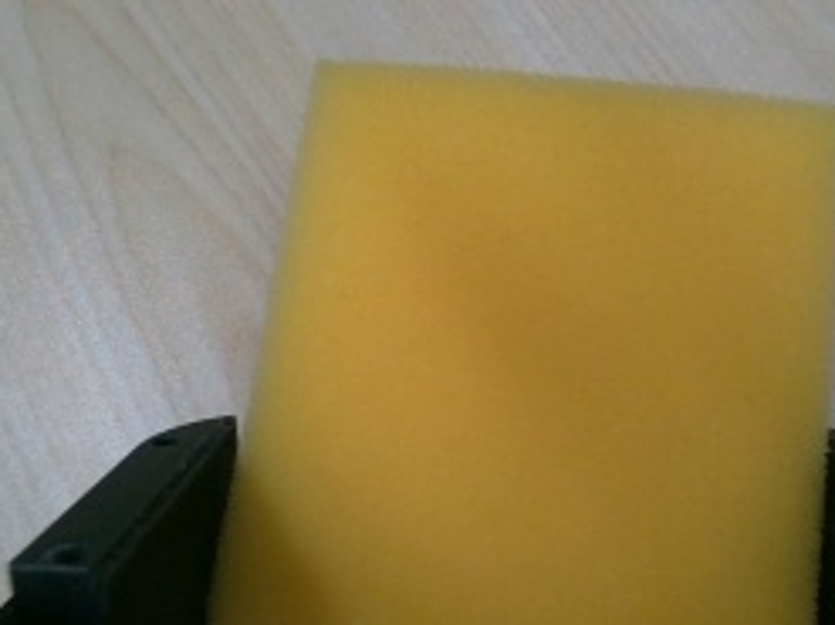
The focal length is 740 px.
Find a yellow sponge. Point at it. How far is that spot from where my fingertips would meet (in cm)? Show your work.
Where the fingertips would meet: pixel (496, 447), depth ≈ 11.2 cm
Yellow sponge: pixel (522, 548), depth ≈ 7.7 cm
Ahead = object depth - fingertip depth = 7.7 - 11.2 = -3.5 cm
Right of the fingertips ≈ 0.0 cm
Down from the fingertips ≈ 0.9 cm
Total distance = √(ahead² + right² + down²) = √((-3.5)² + 0.0² + 0.9²) = 3.6 cm
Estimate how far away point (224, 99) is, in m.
0.135
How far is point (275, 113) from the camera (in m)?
0.134
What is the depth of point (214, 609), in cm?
8.1
